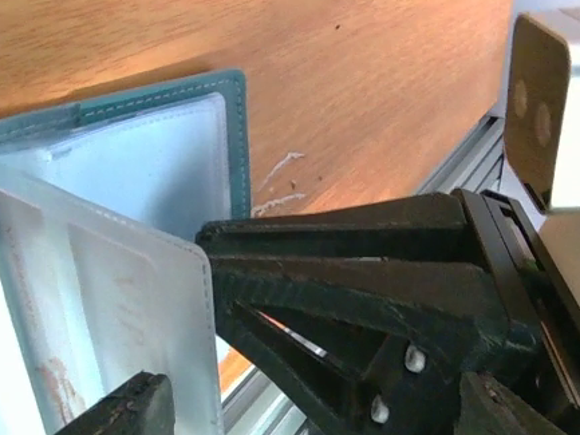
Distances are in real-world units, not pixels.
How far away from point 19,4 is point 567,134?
12.0 cm

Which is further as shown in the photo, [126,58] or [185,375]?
[126,58]

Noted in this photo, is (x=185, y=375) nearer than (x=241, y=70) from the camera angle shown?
Yes

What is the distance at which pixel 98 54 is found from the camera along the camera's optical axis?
132mm

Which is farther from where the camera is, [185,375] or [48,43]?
[48,43]

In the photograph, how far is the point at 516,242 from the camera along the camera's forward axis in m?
0.151

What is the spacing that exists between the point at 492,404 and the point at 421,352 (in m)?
0.047

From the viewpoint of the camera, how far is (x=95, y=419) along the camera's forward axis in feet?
0.243

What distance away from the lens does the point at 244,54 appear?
0.582 ft

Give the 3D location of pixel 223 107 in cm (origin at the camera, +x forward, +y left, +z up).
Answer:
(16.1, 2.0, 3.4)

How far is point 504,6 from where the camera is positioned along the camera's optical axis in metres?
0.440

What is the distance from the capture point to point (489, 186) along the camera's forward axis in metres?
0.573

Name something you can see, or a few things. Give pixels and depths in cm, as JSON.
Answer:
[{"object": "sleeve", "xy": [114, 301], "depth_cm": 10.2}]

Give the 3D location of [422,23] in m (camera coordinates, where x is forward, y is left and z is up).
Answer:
(0.300, -0.077, 0.113)

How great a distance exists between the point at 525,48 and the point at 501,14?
36.2cm

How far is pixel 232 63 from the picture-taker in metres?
0.173

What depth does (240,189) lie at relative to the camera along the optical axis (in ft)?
0.591

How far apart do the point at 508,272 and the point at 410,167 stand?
0.219 m
